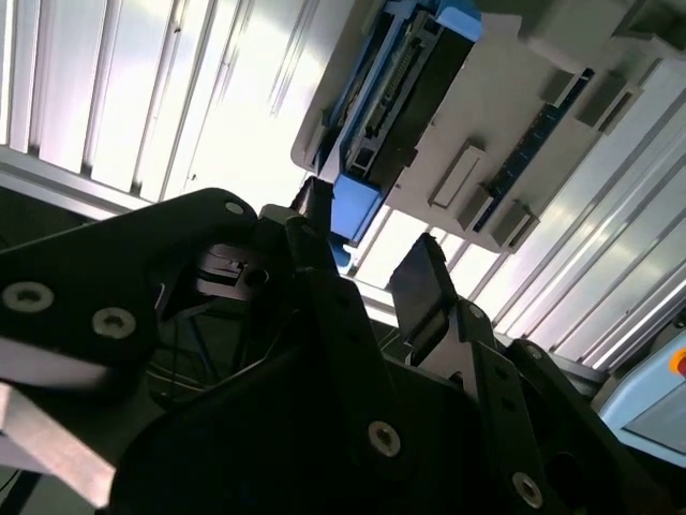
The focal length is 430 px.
Work out how far pixel (108, 283) is from the camera's viewpoint. Answer: The distance from the camera to pixel (108, 283) is 7.2 cm.
Of pixel (278, 427) and pixel (537, 307), which has the smaller depth? Answer: Of pixel (278, 427) and pixel (537, 307), nearest the camera position is pixel (278, 427).
I'm trying to figure out how much farther back pixel (592, 322) is than pixel (591, 204). Any idea? Answer: Along the optical axis, pixel (592, 322) lies beyond pixel (591, 204) by 7.0 cm.
Please report the distance between the lens and pixel (236, 126). Answer: Relative to the camera, pixel (236, 126) sits at a depth of 32.4 cm.
Pixel (272, 179) from pixel (592, 322), distance? Answer: The straight-line distance between pixel (272, 179) and pixel (592, 322) is 35.1 cm.
please estimate depth for pixel (272, 179) Answer: The camera sees pixel (272, 179) at a depth of 34.7 cm.
